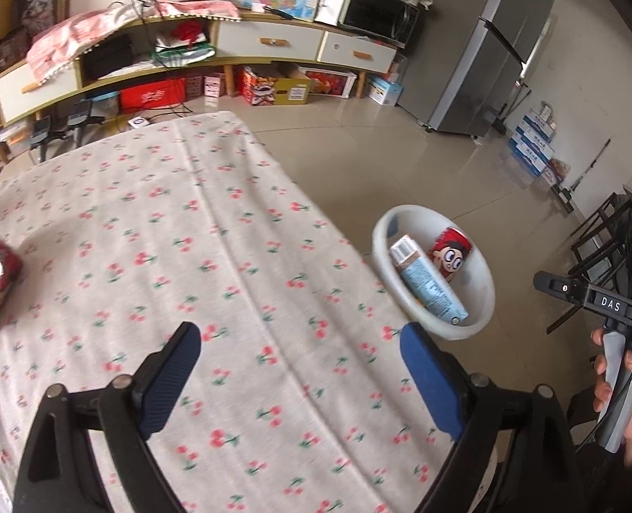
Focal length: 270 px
Q1. If you measured from the camera, would point [192, 147] or point [352, 362] be closer?
A) point [352, 362] B) point [192, 147]
A1. A

Q2. If you measured from the camera, would point [253, 261] or point [391, 94] be closer?
A) point [253, 261] B) point [391, 94]
A2. A

Q3. If you measured from the camera, would point [154, 299] or point [278, 104] be closer?
A) point [154, 299] B) point [278, 104]
A3. A

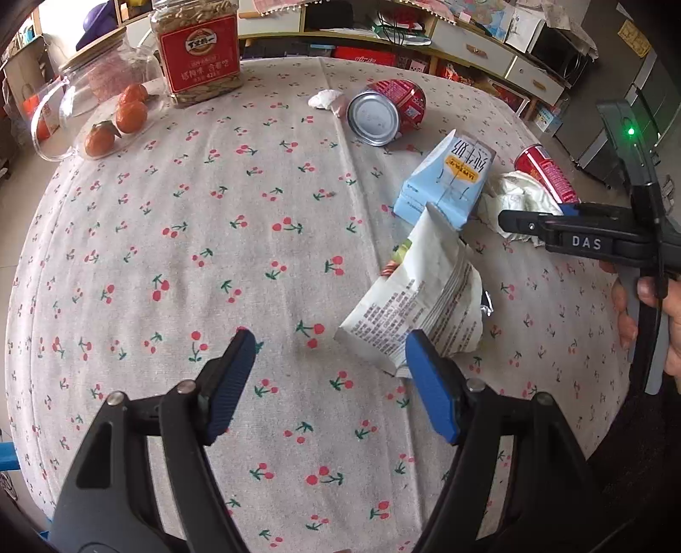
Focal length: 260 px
Q4. If you measured from the camera, would point [440, 163] or point [413, 327] be closer?
A) point [413, 327] B) point [440, 163]
A4. A

Q5. If you measured from the camera, would point [319, 286] or point [261, 197] be closer?
A) point [261, 197] B) point [319, 286]
A5. B

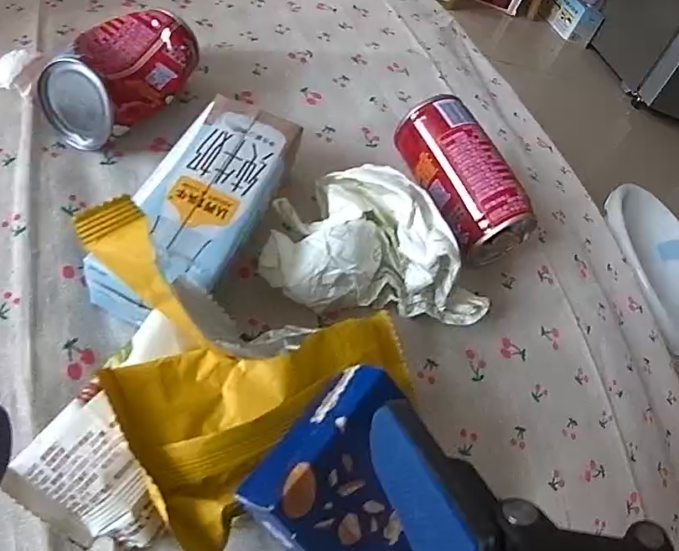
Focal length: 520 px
Q6. If you measured from the camera, would point [487, 97] or point [575, 43] be closer?
A) point [487, 97] B) point [575, 43]
A6. A

Q7. If you measured from the camera, would point [374, 388] or point [489, 467] be closer?
A) point [374, 388] B) point [489, 467]
A7. A

